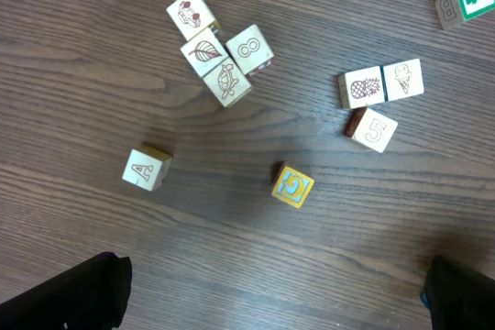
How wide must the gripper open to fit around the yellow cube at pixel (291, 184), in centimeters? Maybe 3.0 cm.
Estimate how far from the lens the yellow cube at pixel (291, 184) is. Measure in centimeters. It's about 26.5 cm away.
